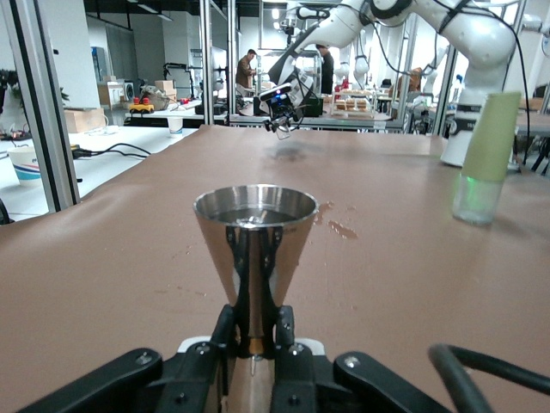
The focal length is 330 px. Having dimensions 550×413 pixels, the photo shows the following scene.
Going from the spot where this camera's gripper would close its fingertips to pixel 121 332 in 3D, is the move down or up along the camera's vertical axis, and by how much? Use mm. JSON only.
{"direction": "down", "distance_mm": 60}

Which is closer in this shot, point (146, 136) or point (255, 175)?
point (255, 175)

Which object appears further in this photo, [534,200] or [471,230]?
[534,200]

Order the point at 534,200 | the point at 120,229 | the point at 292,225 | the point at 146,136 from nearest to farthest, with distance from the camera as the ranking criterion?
the point at 292,225 < the point at 120,229 < the point at 534,200 < the point at 146,136

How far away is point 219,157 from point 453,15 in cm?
78.3

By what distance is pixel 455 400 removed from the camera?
0.104 metres

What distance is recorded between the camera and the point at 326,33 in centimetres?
125.9

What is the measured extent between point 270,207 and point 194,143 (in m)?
1.205

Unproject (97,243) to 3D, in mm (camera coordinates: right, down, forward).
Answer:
(-274, 51, 504)

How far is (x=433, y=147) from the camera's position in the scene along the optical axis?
4.428ft

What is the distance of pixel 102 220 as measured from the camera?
583mm

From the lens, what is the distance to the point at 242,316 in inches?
5.18

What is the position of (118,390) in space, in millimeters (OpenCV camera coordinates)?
(-47, 53, 97)

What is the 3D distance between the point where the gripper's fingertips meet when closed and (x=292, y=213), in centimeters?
6.7

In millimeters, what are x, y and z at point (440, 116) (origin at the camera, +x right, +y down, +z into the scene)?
(809, -465, 1645)

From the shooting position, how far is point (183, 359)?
0.373 ft

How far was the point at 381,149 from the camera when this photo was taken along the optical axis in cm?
127.9

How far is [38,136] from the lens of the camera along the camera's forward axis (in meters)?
0.545

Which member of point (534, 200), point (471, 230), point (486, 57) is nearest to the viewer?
point (471, 230)

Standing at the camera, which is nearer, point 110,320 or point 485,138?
point 110,320

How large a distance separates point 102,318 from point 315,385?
0.325 meters

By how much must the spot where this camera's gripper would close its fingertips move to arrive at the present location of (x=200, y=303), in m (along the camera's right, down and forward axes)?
(-0.077, 0.044, 0.215)

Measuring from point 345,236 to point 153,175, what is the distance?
55.0 centimetres

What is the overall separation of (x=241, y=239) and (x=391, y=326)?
0.991ft

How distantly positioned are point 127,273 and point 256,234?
0.382 meters

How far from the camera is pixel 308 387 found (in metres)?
0.092

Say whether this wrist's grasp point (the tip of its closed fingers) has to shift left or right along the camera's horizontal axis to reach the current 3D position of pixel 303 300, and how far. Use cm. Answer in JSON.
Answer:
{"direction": "right", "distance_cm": 4.1}
